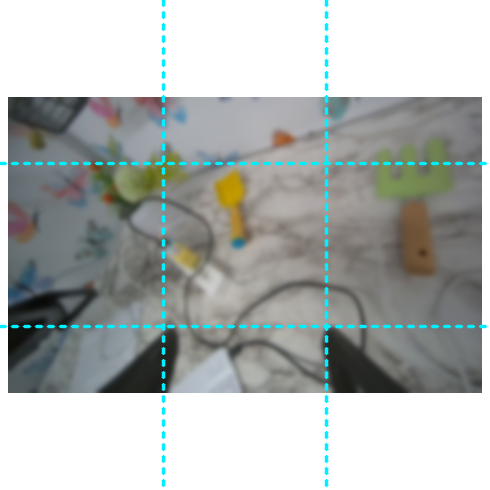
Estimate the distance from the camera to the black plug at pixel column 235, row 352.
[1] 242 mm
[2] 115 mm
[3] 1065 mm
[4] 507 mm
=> [1]
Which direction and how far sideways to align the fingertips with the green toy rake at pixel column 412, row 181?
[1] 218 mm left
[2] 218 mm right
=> [2]
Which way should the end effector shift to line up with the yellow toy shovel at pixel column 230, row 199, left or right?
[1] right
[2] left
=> [2]
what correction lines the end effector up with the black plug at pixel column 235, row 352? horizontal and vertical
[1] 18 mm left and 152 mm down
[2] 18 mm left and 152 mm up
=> [1]
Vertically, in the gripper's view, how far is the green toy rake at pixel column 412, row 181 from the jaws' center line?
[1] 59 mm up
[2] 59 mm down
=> [1]
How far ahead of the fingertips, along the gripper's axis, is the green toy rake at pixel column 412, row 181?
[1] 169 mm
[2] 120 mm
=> [1]
